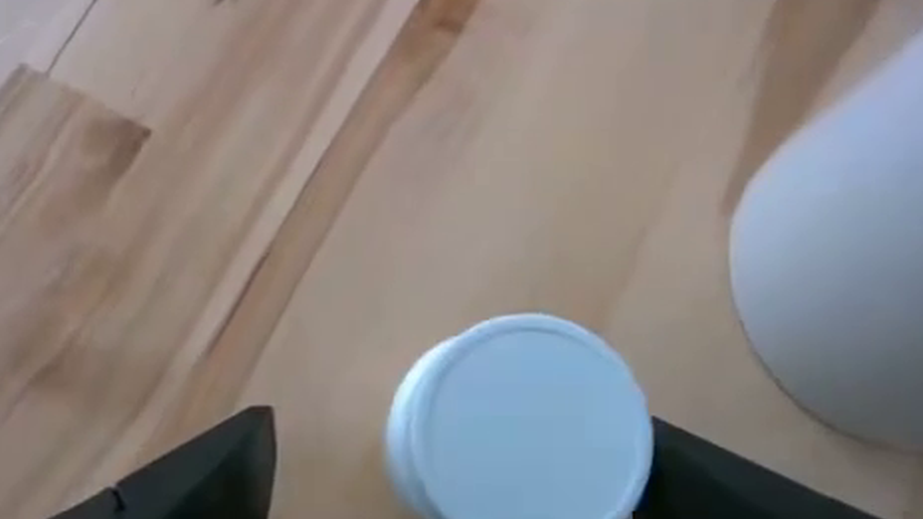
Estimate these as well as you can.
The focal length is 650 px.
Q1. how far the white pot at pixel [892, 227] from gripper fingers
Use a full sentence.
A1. From the end effector fingertips to the white pot at pixel [892, 227] it is 0.092 meters.

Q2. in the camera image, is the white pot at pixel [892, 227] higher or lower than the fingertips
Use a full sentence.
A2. In the camera image, the white pot at pixel [892, 227] appears higher than the fingertips.

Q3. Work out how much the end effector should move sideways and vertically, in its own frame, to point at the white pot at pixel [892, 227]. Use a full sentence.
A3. Move the gripper 0.083 meters to the right and 0.033 meters up.

